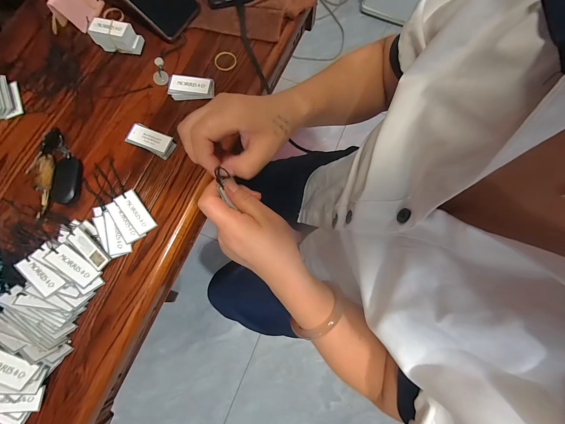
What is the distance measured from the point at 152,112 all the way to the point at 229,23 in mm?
186

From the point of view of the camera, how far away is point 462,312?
167mm

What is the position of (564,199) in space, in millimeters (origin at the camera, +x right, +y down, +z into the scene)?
(151, -7, 138)

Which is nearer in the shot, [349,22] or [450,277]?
[450,277]

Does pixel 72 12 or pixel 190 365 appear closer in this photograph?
pixel 72 12

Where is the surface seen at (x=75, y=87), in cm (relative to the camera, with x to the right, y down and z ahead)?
(-31.3, -18.8, 39.0)

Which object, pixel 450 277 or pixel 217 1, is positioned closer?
pixel 450 277

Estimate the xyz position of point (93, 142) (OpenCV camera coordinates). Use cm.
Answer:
(-26.9, -9.9, 36.8)

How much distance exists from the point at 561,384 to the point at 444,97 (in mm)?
197

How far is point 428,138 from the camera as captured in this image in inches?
8.09

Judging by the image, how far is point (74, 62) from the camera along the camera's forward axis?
0.399 meters

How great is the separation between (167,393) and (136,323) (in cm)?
91.9

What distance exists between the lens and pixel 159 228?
13.34 inches

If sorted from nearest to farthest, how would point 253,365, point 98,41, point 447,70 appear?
1. point 447,70
2. point 98,41
3. point 253,365

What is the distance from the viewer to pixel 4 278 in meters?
0.315

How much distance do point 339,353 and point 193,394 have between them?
3.246 feet

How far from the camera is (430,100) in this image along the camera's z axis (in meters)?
0.217

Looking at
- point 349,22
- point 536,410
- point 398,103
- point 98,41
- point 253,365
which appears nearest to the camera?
point 536,410

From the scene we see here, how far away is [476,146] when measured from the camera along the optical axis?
0.171m

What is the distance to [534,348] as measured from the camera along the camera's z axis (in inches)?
5.54

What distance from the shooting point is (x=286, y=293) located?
0.841 ft

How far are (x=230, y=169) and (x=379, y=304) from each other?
0.175 m

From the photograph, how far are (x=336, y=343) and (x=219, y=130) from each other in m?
0.245
